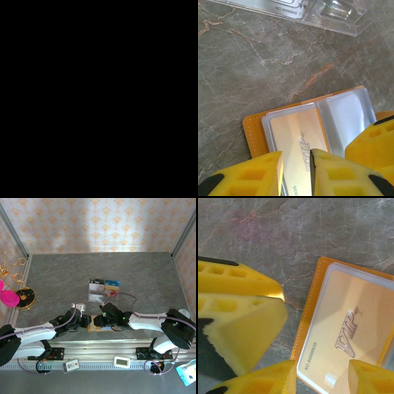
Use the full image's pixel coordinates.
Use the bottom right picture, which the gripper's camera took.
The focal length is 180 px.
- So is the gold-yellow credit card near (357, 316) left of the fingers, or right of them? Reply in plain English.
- The lateral correction needed for the gold-yellow credit card near (357, 316) is to the right.
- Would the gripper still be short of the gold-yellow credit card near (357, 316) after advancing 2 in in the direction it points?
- nope
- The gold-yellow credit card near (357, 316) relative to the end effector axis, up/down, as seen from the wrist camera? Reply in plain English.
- The TCP, moving up or down in the tool frame to center on the gold-yellow credit card near (357, 316), needs to go 0.4 in up.
